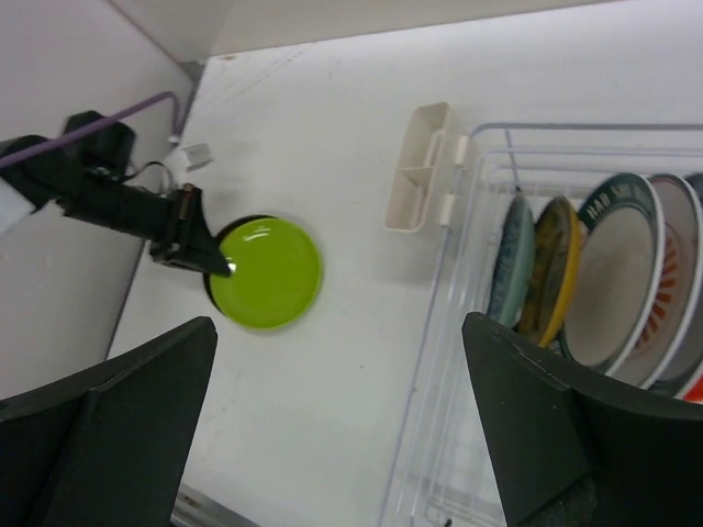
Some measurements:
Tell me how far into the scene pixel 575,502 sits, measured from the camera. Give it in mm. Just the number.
75
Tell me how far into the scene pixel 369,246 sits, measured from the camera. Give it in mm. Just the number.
555
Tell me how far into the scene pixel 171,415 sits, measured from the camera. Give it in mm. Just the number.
113
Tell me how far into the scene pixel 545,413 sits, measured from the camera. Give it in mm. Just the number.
85
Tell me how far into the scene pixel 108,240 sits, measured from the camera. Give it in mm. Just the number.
790
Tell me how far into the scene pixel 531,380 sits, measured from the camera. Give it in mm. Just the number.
92
